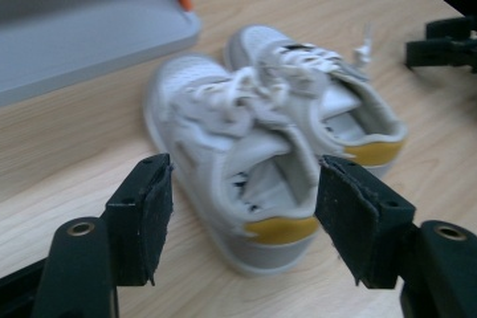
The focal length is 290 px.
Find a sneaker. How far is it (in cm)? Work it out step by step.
Pixel: (353, 129)
Edges: (250, 25), (391, 163)
Size in the image = √((391 − 250)² + (163 − 25)²) = 197 px
Physical size ≈ 14.4 cm
Depth = focal length × physical size / size in the image = 290 × 14.4 / 197 = 21.2 cm
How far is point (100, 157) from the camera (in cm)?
19.5
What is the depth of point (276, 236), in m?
0.124
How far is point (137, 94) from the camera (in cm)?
22.5
